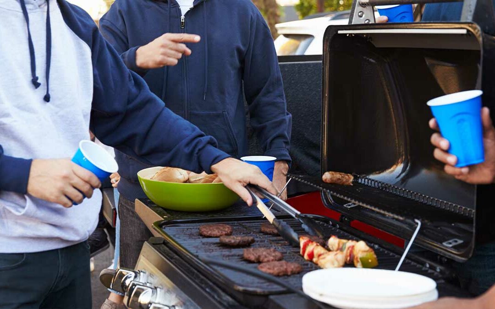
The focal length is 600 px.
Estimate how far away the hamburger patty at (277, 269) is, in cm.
171.8
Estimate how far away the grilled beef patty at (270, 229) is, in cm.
214.6
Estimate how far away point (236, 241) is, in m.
1.972
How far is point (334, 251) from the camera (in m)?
1.811
